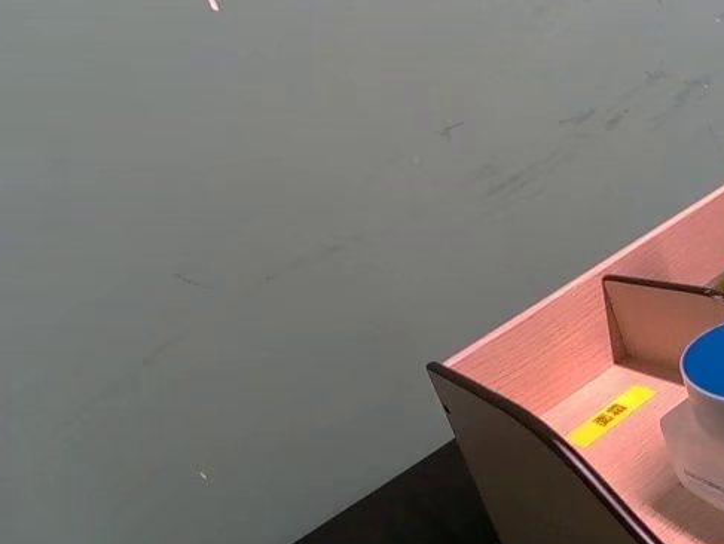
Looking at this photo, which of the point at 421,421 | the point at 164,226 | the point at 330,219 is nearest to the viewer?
the point at 164,226

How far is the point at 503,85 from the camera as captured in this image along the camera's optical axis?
0.413m

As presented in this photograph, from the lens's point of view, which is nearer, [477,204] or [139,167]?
[139,167]

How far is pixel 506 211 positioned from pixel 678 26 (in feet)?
0.681

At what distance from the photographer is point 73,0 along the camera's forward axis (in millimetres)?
325

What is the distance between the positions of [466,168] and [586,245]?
0.128 metres

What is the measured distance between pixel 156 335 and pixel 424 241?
192 millimetres

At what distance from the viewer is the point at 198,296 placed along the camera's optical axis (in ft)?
1.265

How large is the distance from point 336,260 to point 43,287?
0.181 meters

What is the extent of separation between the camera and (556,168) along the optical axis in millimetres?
442

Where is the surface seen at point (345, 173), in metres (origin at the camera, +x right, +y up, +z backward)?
(-0.011, 0.067, -0.395)

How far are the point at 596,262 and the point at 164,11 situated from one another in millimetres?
367

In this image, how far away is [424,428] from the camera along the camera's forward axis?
0.460m

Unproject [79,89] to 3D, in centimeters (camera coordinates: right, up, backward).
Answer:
(-16.3, 10.5, -33.6)

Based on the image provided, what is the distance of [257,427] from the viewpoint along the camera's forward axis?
0.420 meters

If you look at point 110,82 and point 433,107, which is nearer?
point 110,82

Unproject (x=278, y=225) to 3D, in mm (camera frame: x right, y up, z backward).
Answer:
(-55, 31, -390)

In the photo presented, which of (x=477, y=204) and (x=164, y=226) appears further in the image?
(x=477, y=204)

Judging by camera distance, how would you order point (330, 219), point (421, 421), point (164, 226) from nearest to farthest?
point (164, 226) → point (330, 219) → point (421, 421)

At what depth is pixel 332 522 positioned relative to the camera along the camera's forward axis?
42.3 centimetres

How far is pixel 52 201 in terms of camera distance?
347 mm

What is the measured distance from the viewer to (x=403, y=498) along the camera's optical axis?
418 millimetres

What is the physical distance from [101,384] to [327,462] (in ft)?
0.553
